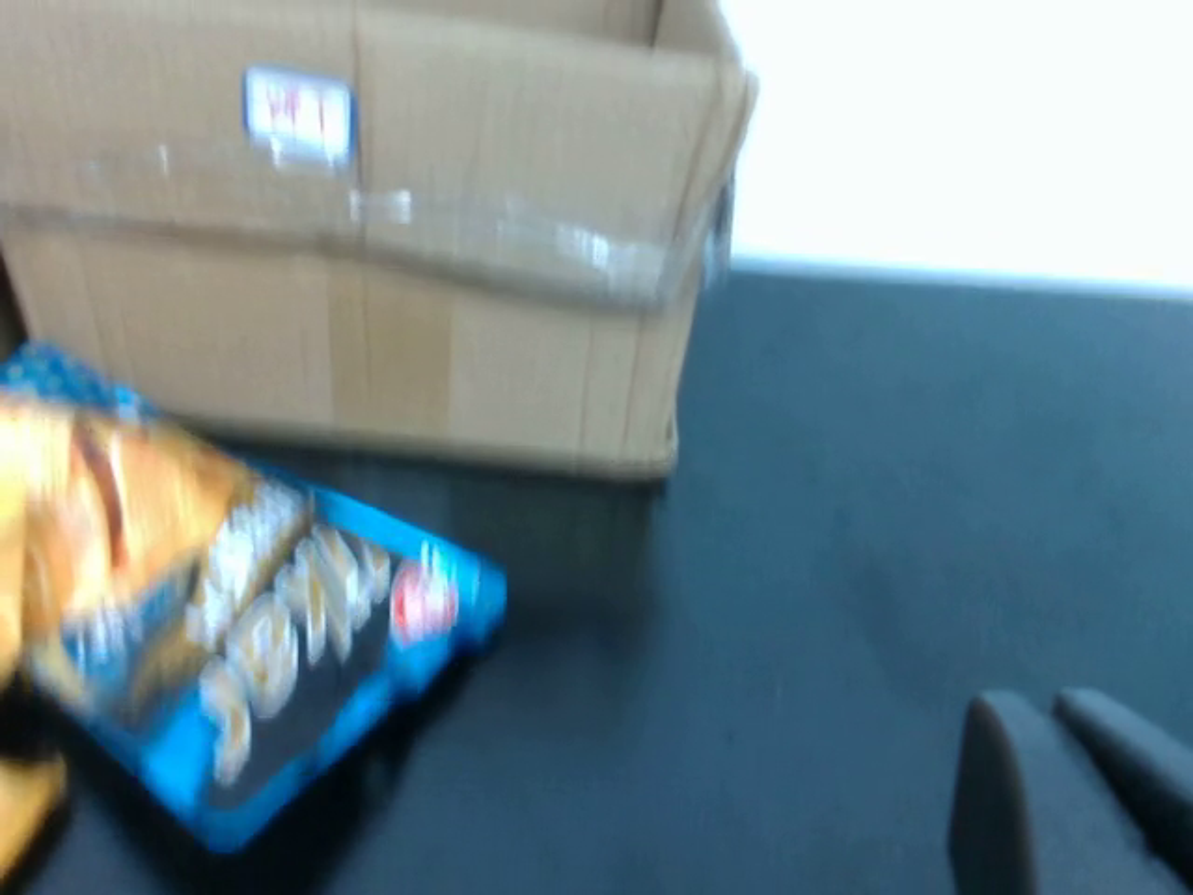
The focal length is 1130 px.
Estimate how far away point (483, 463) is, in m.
0.513
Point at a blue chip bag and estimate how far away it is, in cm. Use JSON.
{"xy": [321, 610], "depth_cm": 39.1}
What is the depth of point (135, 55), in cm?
39.9
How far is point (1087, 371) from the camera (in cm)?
62.9
